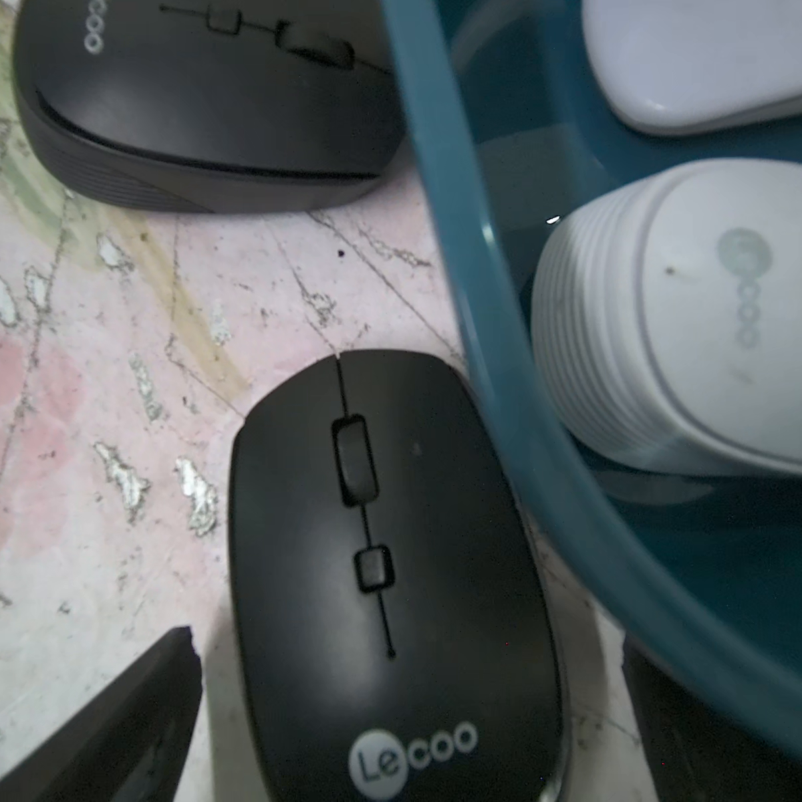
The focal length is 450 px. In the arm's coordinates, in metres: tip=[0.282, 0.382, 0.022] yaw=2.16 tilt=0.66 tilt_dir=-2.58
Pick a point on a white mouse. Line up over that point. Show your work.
White mouse: pixel (778, 315)
Going straight down, the gripper lands at: (411, 648)
Gap right in the image ≈ 0.062 m
Gap up in the image ≈ 0.058 m
Image right, in the arm's axes = (cos(yaw), sin(yaw)) = (cos(2.16), sin(2.16)) = (-0.556, 0.831)
Image up, in the arm's axes = (-sin(yaw), cos(yaw)) = (-0.831, -0.556)
Move = gap right × image right + gap up × image up = 0.062 × (-0.556, 0.831) + 0.058 × (-0.831, -0.556) = (-0.083, 0.019) m
New position = tip + move = (0.282, 0.382) + (-0.083, 0.019) = (0.199, 0.401) m
Distance to move = √((-0.083)² + 0.019²) = 0.085 m
Lined up already (within 0.02 m)? 0.085 ≥ 0.02, so no
